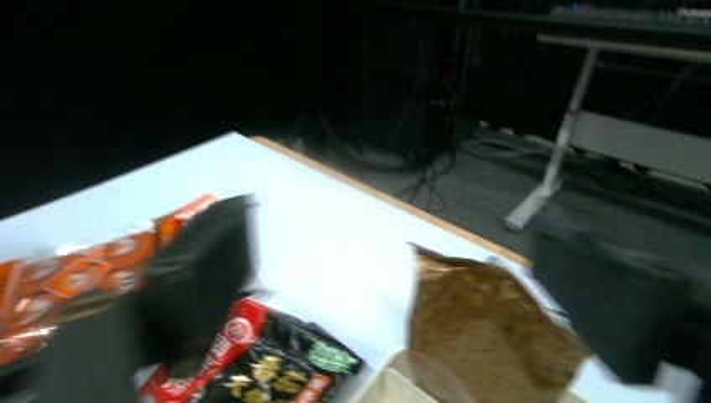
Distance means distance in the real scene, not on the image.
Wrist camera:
Input: How much distance lies between the point at column 555, row 187 and the point at column 495, row 157, point to point?
Output: roughly 0.39 metres
Input: Need the camera-distance difference: the point at column 495, row 157 minus the point at column 212, row 380.
Output: roughly 1.67 metres
Input: Find out if the point at column 661, row 91 is farther than 3 metres from the camera
Output: no
Input: Give the 3D distance separating the point at column 508, row 264 and the point at column 661, row 91.
Output: roughly 1.54 metres
Input: I want to know how far the point at column 555, row 187 is from the camera.
Output: roughly 1.66 metres
Input: Less than 1 metre from the camera: is that where the point at column 446, row 175 is?
Output: no
